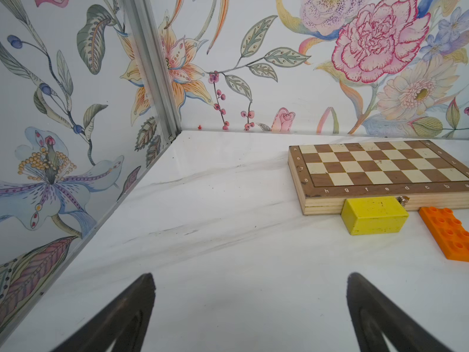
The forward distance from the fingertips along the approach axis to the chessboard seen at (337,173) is seven inches.
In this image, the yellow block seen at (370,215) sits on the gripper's right.
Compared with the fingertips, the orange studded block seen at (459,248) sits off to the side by nine inches right.
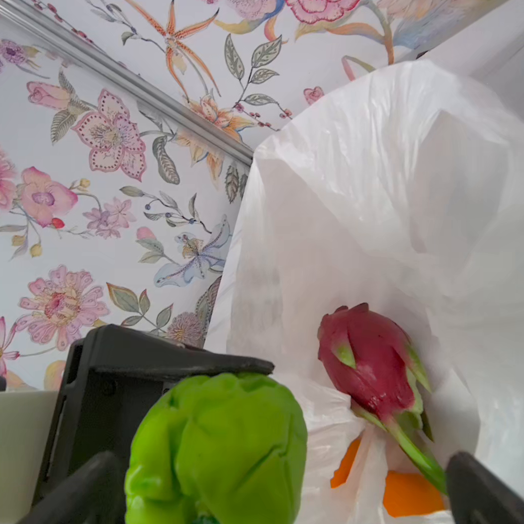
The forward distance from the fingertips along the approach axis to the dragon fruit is seven inches.
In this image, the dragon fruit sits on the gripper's right.
